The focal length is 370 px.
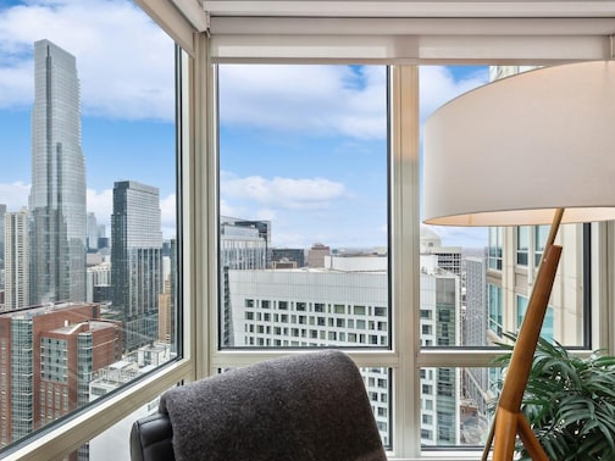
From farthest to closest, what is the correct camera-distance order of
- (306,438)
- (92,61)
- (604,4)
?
(604,4) → (92,61) → (306,438)

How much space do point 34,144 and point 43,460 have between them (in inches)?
35.1

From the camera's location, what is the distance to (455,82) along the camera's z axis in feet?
6.44

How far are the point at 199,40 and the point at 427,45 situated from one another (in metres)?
1.11

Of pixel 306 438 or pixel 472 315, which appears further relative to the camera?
pixel 472 315

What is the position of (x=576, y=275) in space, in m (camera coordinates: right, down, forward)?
(1.40, 0.24, 1.99)

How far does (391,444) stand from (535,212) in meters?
1.36

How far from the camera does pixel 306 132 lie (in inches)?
75.5

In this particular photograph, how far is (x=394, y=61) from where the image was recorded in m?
1.81

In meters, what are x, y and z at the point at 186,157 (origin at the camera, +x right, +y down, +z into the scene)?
(-0.60, -0.36, 1.79)

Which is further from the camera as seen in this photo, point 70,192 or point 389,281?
point 389,281

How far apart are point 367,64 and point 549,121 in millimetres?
1179

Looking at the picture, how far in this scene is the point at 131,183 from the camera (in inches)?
57.0

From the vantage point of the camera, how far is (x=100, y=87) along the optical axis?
1309 millimetres

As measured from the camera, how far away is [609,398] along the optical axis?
1.30 meters

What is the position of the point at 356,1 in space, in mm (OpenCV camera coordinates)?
(222, -1046, 1725)

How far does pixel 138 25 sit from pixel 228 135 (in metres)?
0.61

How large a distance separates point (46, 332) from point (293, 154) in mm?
1318

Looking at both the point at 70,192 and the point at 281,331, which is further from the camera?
the point at 281,331

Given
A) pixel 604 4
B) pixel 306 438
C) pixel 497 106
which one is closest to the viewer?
pixel 497 106

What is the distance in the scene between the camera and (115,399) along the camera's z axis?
126 cm

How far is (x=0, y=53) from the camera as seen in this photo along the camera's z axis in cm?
93

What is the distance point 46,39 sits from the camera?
41.9 inches
